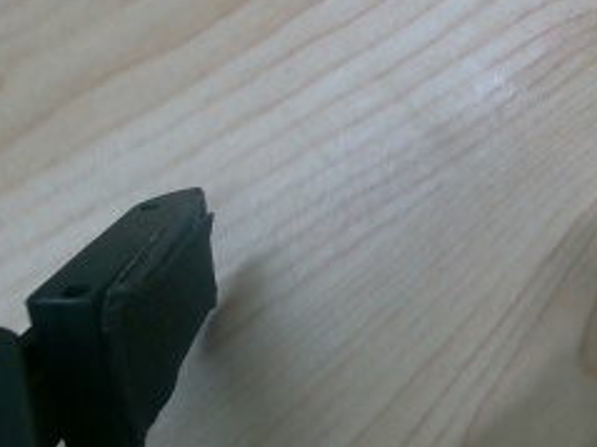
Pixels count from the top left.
Tell which is farther away: pixel (238, 111) or pixel (538, 315).

Pixel (238, 111).

In this picture, how far from the camera is pixel (233, 425)?

9.8 centimeters.

Measure pixel (48, 176) to pixel (538, 315), straight line.

10.6 centimeters.

How far is pixel (510, 303) from pixel (233, 425)?

5.5 centimeters.

How far from the camera would you say pixel (48, 176) is?

12.5 centimeters.

distance from camera to pixel (176, 243)?

8.2 centimeters.

From where the camera is, is pixel (380, 106) the more distant one compared to pixel (510, 303)? Answer yes or no.

Yes.

Pixel (176, 243) to pixel (238, 111), how far?

5.0 centimeters.

